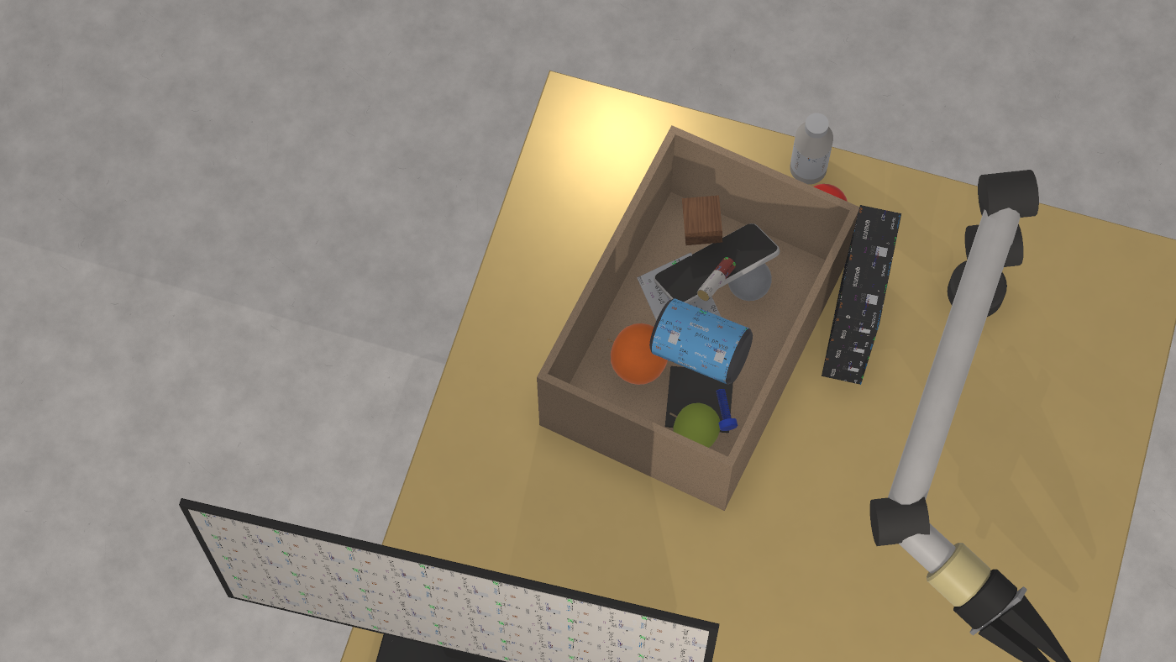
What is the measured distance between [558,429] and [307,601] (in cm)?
41.9

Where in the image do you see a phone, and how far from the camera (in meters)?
(704, 262), 2.921 meters

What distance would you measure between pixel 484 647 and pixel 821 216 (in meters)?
0.701

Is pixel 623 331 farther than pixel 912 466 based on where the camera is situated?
Yes

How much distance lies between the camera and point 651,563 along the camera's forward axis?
2.870 m

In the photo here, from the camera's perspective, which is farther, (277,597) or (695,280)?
(695,280)

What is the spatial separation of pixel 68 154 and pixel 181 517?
0.695 m

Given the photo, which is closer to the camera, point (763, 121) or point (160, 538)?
point (160, 538)

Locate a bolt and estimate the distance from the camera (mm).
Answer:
[725,412], 2882 mm

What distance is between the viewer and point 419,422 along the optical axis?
3777 mm

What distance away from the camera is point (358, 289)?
3.867m

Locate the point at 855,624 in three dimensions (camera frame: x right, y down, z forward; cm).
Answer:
(33.0, 36.2, 284.0)

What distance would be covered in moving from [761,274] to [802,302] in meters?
0.079

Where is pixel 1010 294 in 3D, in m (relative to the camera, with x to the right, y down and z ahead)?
(0.551, -0.048, 3.007)

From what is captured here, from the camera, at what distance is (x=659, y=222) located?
304.4cm

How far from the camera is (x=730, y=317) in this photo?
299.2 centimetres

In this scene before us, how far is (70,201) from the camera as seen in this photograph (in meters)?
3.929

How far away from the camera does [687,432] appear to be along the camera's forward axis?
113.04 inches

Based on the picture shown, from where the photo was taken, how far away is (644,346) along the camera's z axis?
289.4 cm
